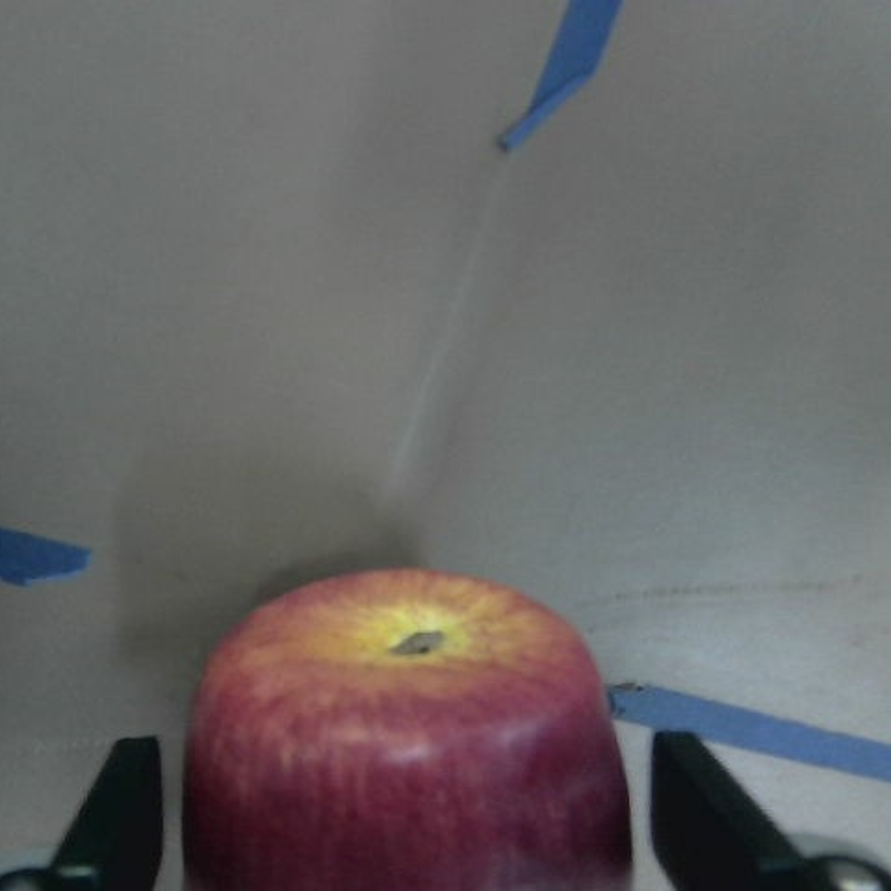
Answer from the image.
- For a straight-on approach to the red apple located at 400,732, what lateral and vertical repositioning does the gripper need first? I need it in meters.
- left by 0.003 metres, up by 0.025 metres
